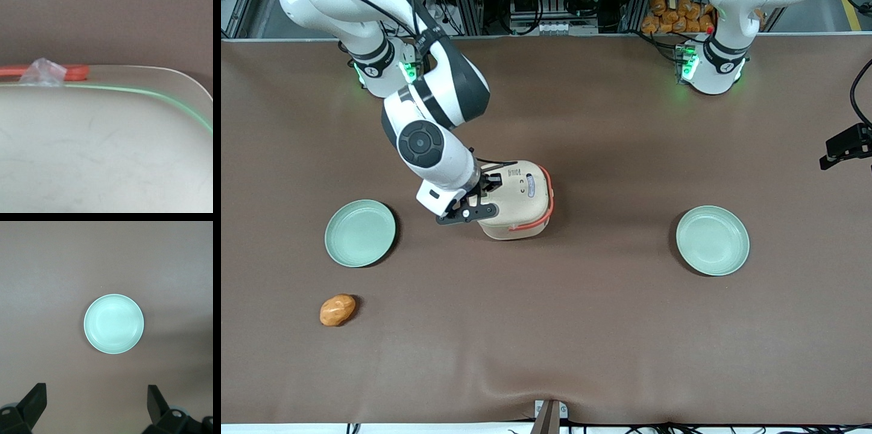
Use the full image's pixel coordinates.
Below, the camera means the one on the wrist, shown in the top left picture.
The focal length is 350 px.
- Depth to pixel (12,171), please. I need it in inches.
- Maybe 6.6 inches.
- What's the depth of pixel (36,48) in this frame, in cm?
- Close to 35.0 centimetres.
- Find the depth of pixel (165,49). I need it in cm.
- Roughly 31.5 centimetres.
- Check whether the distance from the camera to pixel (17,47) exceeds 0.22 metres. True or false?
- True
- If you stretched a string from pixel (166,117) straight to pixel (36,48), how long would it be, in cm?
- ~22.4 centimetres
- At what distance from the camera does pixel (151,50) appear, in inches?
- I'd estimate 12.6 inches.
